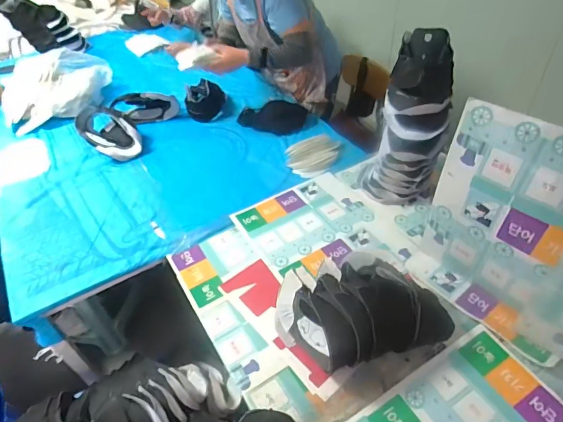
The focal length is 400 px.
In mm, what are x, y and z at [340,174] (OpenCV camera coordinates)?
(208, -128, 1402)

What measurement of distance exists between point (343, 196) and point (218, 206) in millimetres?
418

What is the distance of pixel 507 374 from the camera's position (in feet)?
2.85

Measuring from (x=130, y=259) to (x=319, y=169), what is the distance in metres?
0.69

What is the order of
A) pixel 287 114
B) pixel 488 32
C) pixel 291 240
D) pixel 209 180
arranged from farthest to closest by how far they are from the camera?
pixel 488 32
pixel 287 114
pixel 209 180
pixel 291 240

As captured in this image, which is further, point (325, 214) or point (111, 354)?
point (111, 354)

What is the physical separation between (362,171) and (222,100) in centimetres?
73.9

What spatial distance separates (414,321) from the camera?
0.86 m

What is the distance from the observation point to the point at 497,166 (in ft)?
2.60

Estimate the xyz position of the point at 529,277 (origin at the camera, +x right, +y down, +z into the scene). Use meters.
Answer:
(0.530, 0.142, 0.856)

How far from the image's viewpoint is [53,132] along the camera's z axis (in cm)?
174.7

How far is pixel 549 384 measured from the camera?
34.49 inches

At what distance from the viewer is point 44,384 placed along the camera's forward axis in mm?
1643

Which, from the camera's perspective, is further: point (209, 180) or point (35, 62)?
point (35, 62)

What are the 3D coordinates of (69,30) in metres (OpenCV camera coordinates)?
(-1.239, -1.054, 2.338)

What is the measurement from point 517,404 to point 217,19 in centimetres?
236.5

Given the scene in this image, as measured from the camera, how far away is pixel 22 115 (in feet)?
5.79

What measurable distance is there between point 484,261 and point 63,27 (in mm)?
2504

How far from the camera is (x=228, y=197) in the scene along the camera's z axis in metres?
1.35

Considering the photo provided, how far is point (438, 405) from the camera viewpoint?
0.83 metres

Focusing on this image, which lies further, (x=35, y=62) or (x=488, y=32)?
(x=488, y=32)

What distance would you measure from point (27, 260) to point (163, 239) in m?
0.41

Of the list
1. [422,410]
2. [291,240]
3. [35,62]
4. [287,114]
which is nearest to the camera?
[422,410]
